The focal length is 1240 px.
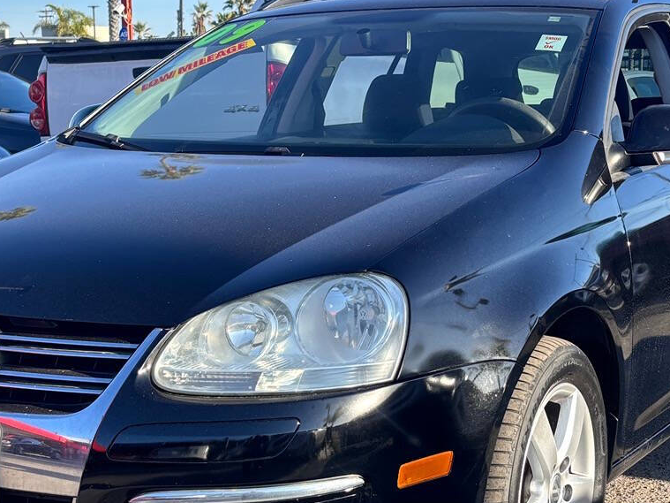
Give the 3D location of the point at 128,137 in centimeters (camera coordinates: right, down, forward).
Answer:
(-67, -37, 405)

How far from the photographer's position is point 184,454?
2.48 m

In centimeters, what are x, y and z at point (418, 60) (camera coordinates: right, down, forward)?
(27, -61, 403)

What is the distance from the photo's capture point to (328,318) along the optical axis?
2.64m

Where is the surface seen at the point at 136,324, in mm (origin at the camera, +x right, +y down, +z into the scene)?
(-417, 154, 2595)

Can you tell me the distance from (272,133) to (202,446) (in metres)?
1.62

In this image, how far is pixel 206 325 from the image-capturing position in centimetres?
261

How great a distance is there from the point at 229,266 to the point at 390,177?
0.68 m

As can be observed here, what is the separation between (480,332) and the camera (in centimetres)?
279

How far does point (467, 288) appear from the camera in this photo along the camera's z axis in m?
2.80

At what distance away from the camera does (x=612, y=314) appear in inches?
130

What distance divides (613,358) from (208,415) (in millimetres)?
1318

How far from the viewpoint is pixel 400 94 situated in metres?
3.92

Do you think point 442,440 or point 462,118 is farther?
point 462,118

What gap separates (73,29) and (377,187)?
78503mm

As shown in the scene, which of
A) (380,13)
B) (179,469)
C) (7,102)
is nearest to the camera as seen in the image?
(179,469)

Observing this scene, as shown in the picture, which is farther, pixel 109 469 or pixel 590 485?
pixel 590 485

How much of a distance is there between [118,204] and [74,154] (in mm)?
757

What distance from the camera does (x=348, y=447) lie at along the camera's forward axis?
254 centimetres

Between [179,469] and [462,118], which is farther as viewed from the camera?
[462,118]

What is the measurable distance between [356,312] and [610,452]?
119 cm

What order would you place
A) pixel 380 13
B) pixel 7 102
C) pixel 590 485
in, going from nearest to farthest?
pixel 590 485 → pixel 380 13 → pixel 7 102

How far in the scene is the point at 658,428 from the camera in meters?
3.85
